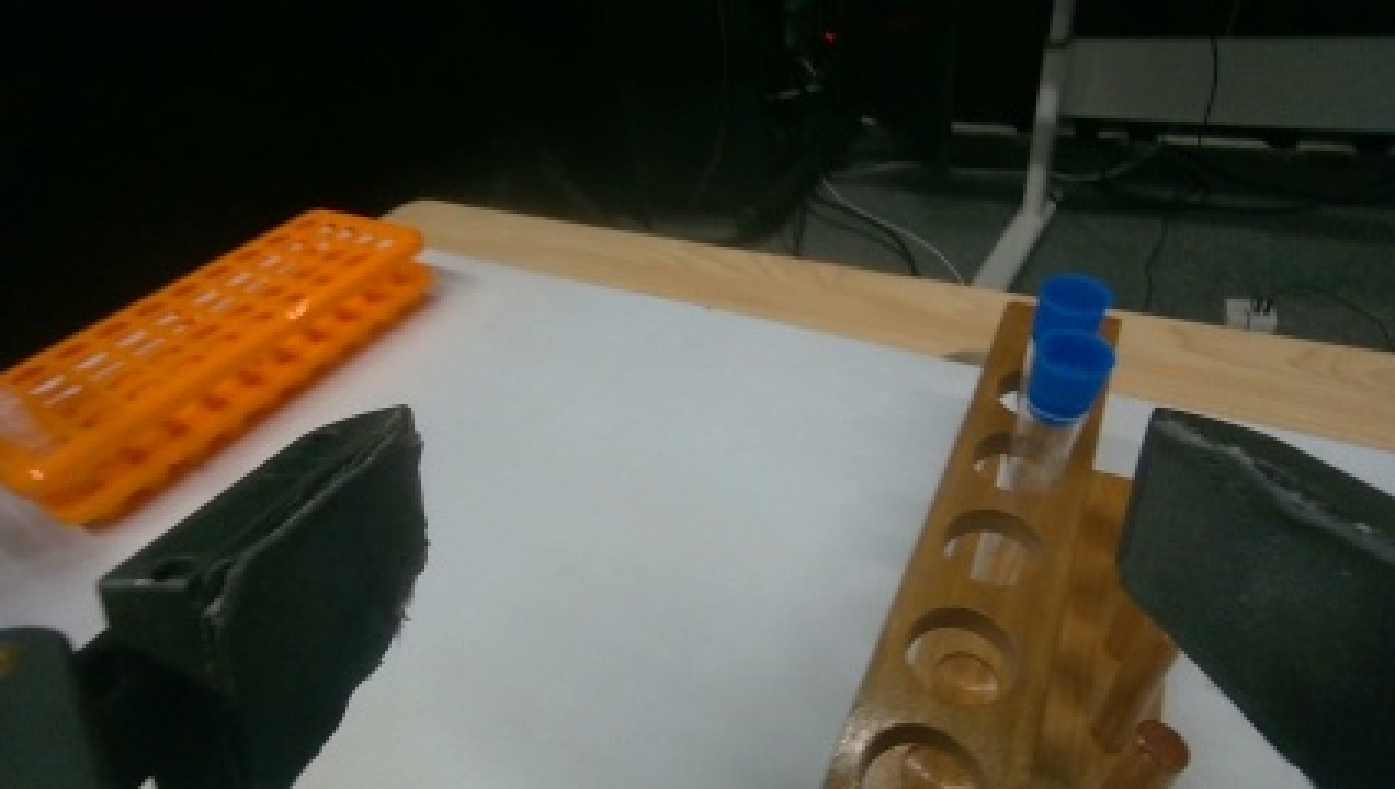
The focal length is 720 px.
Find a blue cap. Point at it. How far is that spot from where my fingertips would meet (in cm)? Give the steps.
Where the fingertips would meet: pixel (752, 435), depth ≈ 11.2 cm
Blue cap: pixel (1074, 356), depth ≈ 16.3 cm
Ahead = object depth - fingertip depth = 16.3 - 11.2 = 5.1 cm
Right of the fingertips ≈ 7.7 cm
Down from the fingertips ≈ -1.5 cm
Distance = √(ahead² + right² + down²) = √(5.1² + 7.7² + (-1.5)²) = 9.4 cm
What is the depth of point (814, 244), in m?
1.723
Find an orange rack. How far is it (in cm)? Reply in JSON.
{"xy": [146, 389], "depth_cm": 36.4}
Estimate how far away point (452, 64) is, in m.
1.470
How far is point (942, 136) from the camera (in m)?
1.554
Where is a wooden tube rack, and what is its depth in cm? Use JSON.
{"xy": [962, 734], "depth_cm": 13.8}
